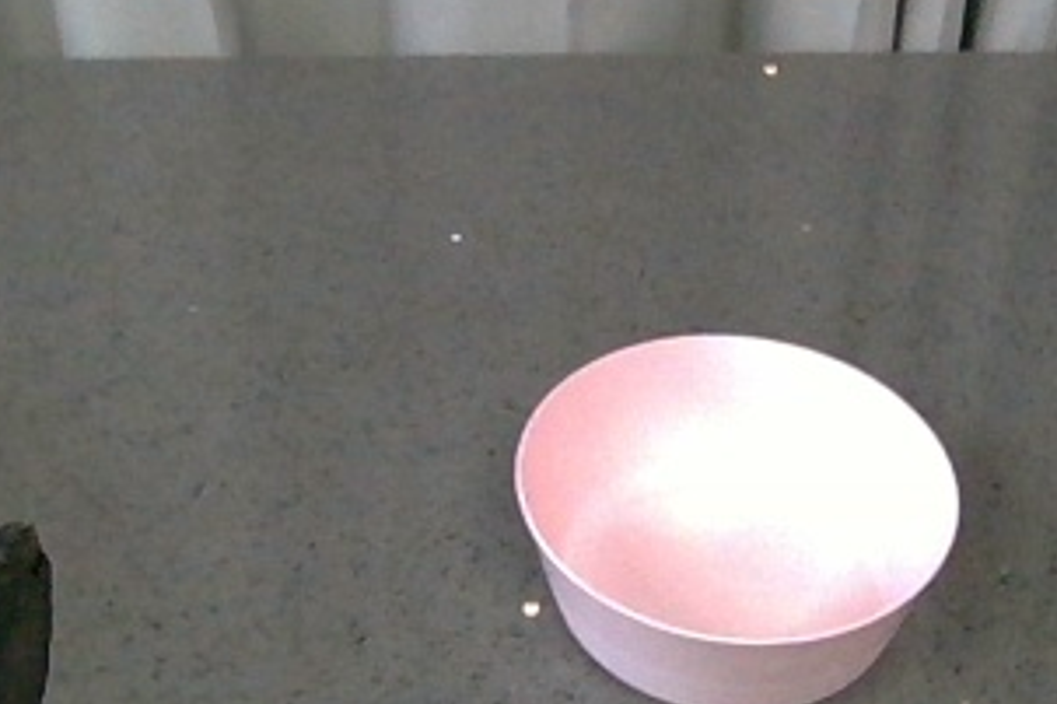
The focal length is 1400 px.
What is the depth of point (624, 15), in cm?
70.0
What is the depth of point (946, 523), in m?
0.380
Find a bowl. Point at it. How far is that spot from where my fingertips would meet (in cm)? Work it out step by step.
Where the fingertips would meet: at (622, 565), depth ≈ 10.0 cm
Bowl: at (740, 506), depth ≈ 43.8 cm
Forward = object depth − fingertip depth = 43.8 − 10.0 = 33.8 cm
Right of the fingertips ≈ 6.3 cm
Down from the fingertips ≈ 5.7 cm
Straight-line distance = √(forward² + right² + down²) = √(33.8² + 6.3² + 5.7²) = 34.9 cm
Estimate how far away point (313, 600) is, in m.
0.405
